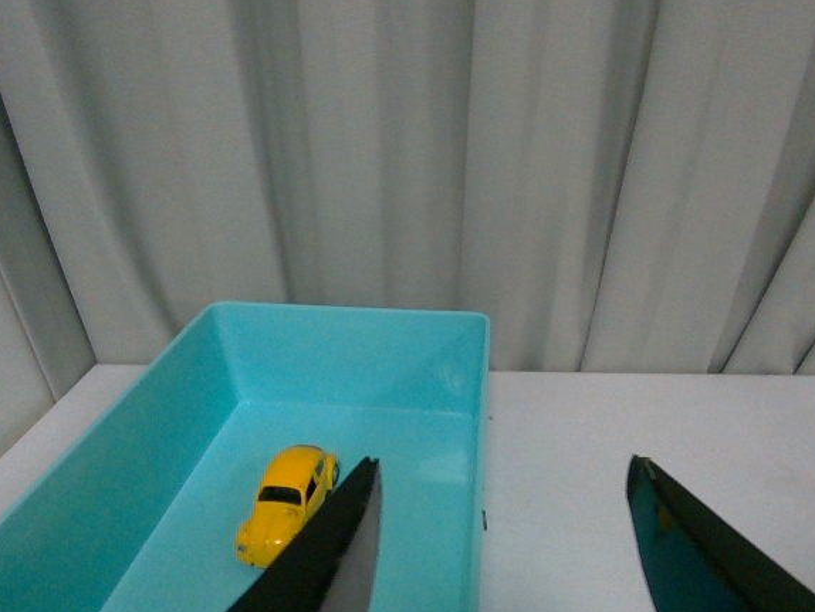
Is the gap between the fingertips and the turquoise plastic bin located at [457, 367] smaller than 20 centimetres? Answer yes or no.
No.
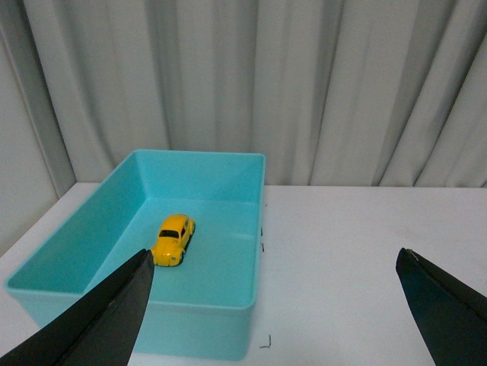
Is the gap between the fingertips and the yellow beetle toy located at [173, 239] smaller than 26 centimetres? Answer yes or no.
No.
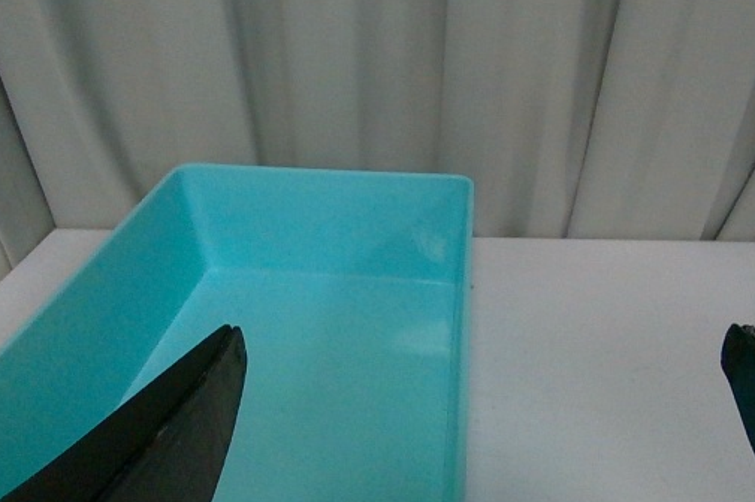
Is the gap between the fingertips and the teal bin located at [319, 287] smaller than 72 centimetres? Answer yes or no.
Yes.
